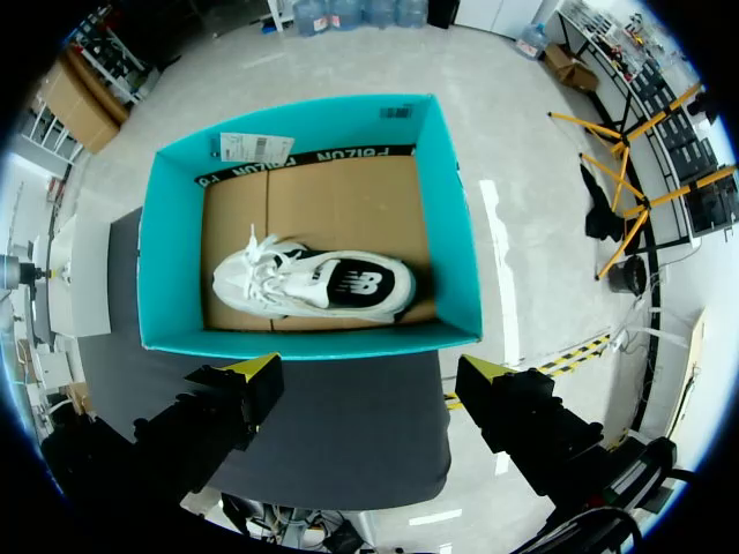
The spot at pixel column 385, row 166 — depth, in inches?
It's about 14.8 inches away.

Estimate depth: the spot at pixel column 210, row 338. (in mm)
Estimated at 277 millimetres.

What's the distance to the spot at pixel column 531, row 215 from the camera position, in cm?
The camera is 118.6 centimetres from the spot at pixel column 531, row 215.

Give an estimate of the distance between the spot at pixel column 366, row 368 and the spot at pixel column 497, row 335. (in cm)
Best guess: 103.5 centimetres.

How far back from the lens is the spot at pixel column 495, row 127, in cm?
About 123.4 centimetres.

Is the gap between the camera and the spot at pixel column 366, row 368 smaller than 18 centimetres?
No

